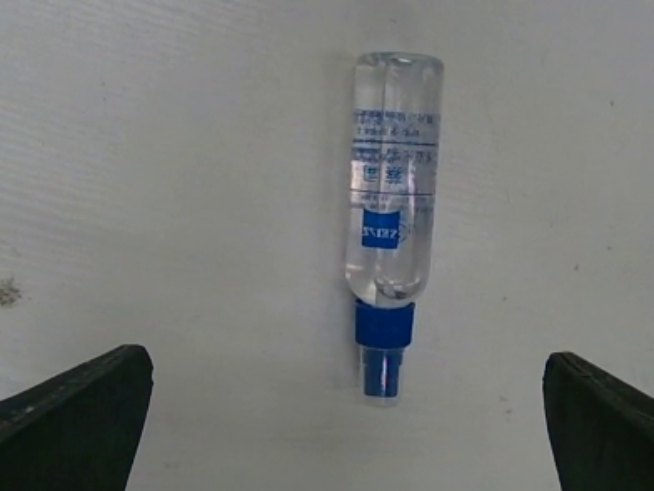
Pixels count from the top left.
Find the distance between the spot at pixel (561,187) and the spot at pixel (461,376).
Options: 5 cm | 18 cm | 9 cm

9 cm

Find the distance between the spot at pixel (626,114) and the spot at pixel (229,139).
Options: 11 cm | 47 cm | 18 cm | 29 cm

18 cm

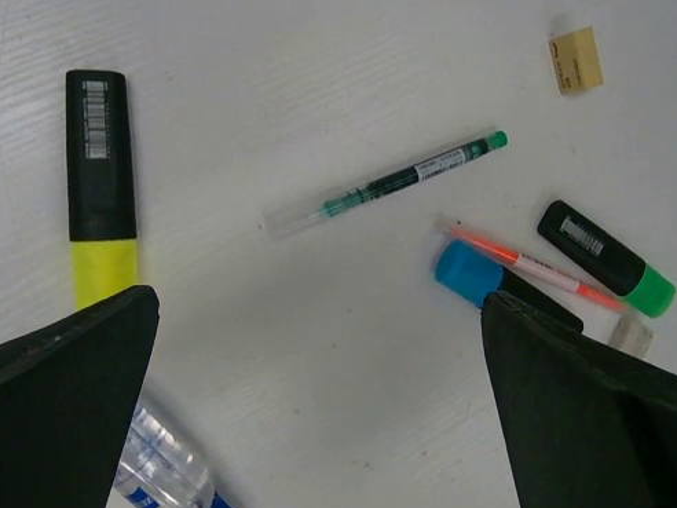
Find the distance between the spot at pixel (112,157) and the spot at pixel (291,337).
Options: 8 cm | 12 cm | 5 cm | 20 cm

12 cm

Find the distance between the spot at pixel (282,366) and the spot at pixel (425,33).
Options: 29 cm | 45 cm | 68 cm | 19 cm

19 cm

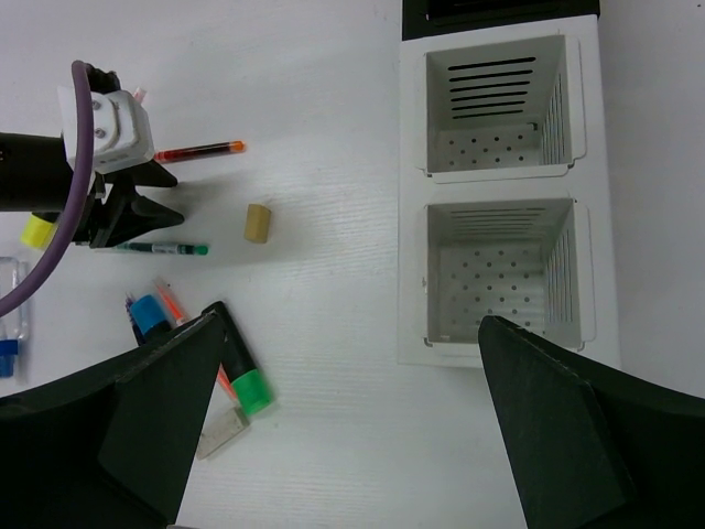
Find the distance between the spot at pixel (130,43) and the spot at pixel (77,22).
Options: 9 cm | 13 cm

9 cm

Find the distance between the spot at pixel (540,446) and the spot at pixel (195,417).
Options: 9 cm | 4 cm | 19 cm

9 cm

